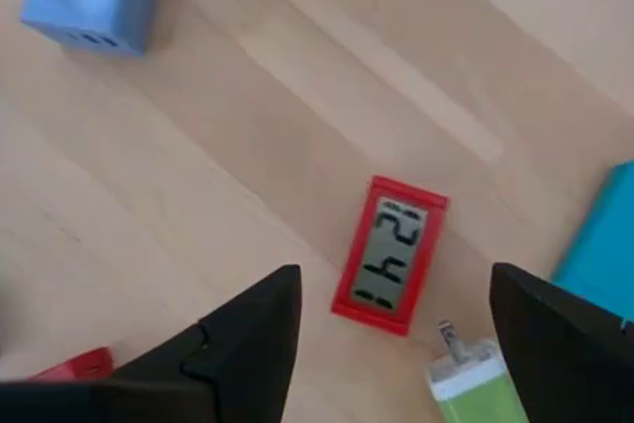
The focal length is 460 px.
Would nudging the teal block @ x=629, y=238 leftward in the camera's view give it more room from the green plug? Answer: no
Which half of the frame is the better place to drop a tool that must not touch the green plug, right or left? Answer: left
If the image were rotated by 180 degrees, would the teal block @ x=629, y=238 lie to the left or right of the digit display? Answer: left
